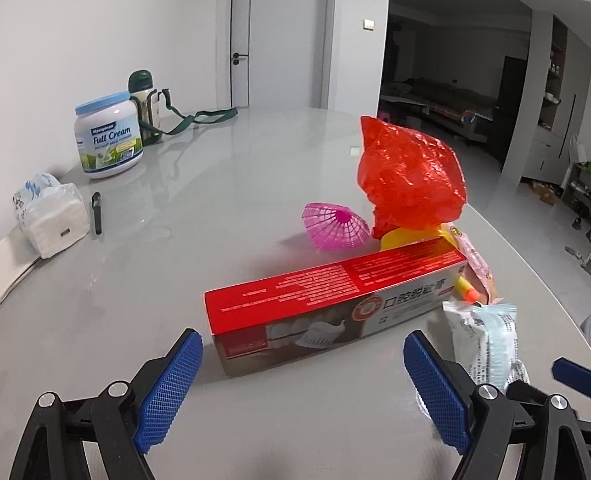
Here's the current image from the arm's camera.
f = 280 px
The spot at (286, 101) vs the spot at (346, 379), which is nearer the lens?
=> spot at (346, 379)
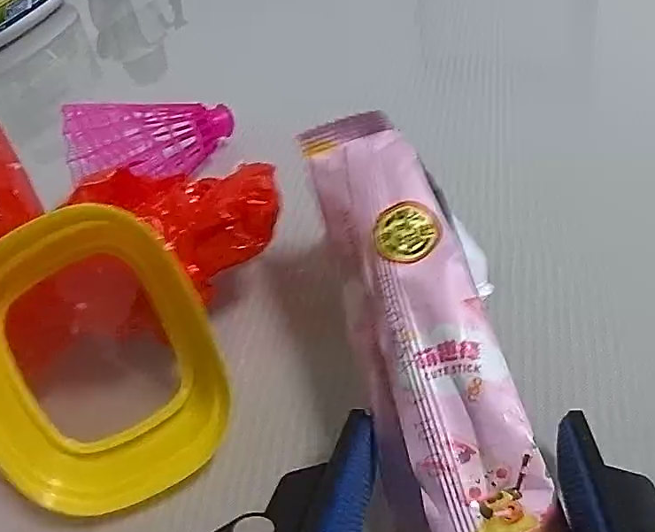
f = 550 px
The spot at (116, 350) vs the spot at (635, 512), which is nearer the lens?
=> spot at (635, 512)
